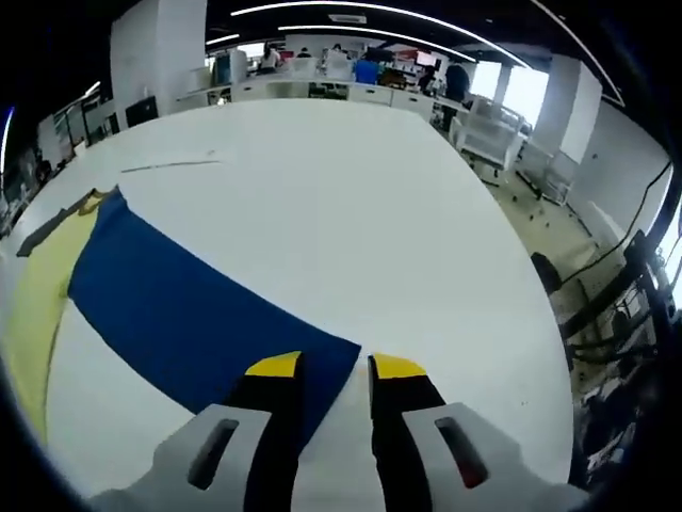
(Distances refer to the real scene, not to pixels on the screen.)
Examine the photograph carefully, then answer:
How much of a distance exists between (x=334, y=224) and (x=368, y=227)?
1.27 inches

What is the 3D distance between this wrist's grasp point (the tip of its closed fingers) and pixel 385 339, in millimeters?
23

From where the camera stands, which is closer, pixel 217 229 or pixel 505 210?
pixel 217 229

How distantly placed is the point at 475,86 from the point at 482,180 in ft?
10.82

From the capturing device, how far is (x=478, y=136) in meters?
1.34

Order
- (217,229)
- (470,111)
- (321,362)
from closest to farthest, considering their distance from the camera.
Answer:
(321,362), (217,229), (470,111)

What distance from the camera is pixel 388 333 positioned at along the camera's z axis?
5.55 inches

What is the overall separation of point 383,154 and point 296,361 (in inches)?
13.52

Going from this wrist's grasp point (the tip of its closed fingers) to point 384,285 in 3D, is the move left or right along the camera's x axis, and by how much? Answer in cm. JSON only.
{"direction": "right", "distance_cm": 2.5}

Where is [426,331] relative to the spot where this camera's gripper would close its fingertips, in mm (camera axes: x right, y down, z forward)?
(52, -3, 15)

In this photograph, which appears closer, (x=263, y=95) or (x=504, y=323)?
(x=504, y=323)

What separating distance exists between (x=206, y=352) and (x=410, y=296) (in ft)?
0.49

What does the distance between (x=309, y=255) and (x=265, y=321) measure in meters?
0.07

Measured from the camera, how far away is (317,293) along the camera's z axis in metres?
0.16

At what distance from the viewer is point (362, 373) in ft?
0.40

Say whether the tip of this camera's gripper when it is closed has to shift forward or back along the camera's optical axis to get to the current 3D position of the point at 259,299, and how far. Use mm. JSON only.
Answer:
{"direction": "forward", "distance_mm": 20}

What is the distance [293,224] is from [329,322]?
103mm

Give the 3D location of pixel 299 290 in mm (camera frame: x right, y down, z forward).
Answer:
(-26, 24, 159)

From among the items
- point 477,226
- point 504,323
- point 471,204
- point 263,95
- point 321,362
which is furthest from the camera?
point 263,95

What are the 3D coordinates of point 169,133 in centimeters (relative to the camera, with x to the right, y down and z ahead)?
(-48.5, -35.9, 45.2)

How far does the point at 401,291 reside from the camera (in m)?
0.16

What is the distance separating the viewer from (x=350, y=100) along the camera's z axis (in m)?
1.70

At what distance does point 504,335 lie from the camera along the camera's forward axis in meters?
0.14

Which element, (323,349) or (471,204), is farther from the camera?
(471,204)

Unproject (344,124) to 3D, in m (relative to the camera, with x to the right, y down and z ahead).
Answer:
(0.020, -0.303, 0.454)

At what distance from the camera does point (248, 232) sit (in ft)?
0.65

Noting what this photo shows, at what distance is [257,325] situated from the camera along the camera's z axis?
13.4 cm
